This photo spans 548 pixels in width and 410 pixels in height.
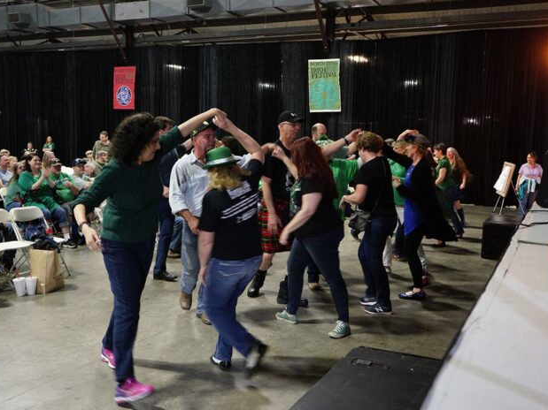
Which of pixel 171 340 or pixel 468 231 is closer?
pixel 171 340

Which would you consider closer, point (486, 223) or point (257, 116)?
point (486, 223)

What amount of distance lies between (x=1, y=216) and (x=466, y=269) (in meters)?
5.10

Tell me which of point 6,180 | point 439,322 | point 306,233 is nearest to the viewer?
point 306,233

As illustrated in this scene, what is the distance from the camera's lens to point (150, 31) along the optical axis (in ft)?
50.0

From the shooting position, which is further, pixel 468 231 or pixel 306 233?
pixel 468 231

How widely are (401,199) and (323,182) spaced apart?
2061 millimetres

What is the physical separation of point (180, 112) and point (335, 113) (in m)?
4.37

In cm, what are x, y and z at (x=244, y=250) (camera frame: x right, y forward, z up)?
(-16, 298, -25)

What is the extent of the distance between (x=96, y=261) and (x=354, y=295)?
126 inches

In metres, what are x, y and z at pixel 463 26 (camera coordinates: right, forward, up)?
(4.00, 11.56, 3.79)

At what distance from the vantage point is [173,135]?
3.14m

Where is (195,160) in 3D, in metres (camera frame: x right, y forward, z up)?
(-0.59, 4.05, 0.33)

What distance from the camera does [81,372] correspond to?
11.0 feet

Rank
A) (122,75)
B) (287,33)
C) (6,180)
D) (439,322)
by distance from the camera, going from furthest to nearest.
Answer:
(122,75)
(287,33)
(6,180)
(439,322)

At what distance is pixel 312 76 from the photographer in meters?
13.0

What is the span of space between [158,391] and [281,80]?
11.3 metres

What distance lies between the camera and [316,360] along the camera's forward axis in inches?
142

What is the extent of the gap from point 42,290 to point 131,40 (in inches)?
444

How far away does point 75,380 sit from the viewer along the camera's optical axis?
3240 millimetres

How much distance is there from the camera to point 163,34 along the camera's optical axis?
608 inches

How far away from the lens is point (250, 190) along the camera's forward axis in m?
3.03

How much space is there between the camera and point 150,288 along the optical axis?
17.3 ft
